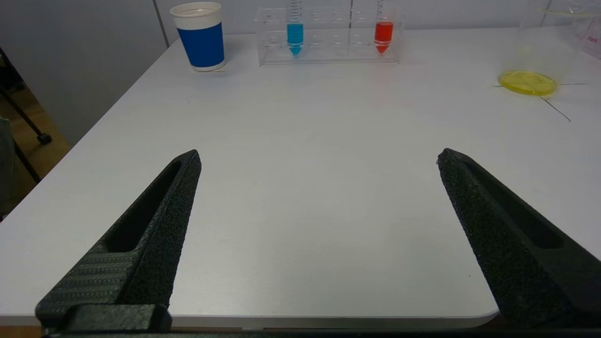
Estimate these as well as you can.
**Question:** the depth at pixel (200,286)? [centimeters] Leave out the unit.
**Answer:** 23.0

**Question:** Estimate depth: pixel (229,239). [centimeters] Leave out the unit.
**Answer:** 26.0

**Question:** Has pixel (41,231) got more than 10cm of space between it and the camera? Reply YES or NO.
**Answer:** YES

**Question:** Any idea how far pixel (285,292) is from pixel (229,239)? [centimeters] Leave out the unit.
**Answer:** 6.9

